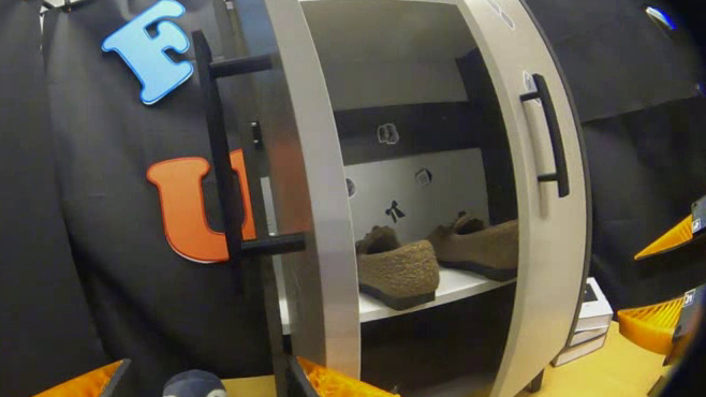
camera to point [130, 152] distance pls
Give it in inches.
About 28.8 inches.
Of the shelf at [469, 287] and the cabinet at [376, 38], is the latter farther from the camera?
Yes.
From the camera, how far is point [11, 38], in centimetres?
About 41.8 centimetres.
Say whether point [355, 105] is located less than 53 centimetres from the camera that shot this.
No.
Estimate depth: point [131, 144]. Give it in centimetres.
About 73.6 centimetres.
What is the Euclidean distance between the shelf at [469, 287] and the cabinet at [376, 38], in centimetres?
About 47.0 centimetres.
